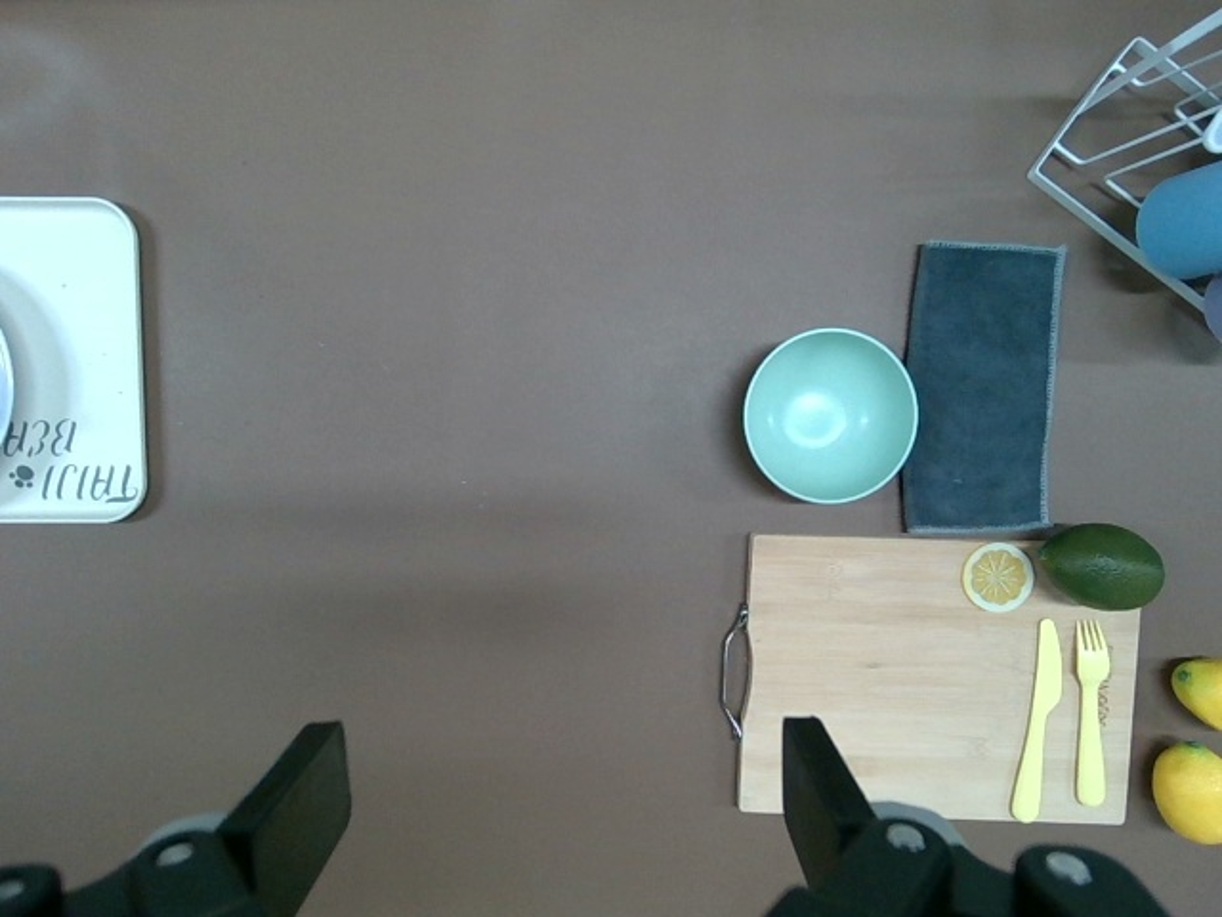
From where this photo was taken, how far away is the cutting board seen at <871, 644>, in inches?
24.0

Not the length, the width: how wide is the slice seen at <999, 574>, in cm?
6.0

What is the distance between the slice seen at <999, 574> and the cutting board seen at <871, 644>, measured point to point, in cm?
12.0

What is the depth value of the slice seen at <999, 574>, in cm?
60.5

